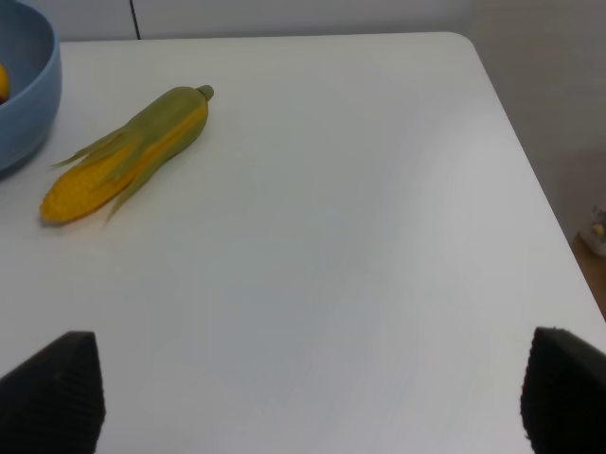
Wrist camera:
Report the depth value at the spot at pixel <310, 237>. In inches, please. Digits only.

18.9

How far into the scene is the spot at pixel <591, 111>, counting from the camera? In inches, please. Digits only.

31.7

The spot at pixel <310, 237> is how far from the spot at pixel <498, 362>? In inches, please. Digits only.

6.9

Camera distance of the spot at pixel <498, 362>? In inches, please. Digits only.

16.1

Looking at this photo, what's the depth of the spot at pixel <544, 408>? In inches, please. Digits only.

4.5

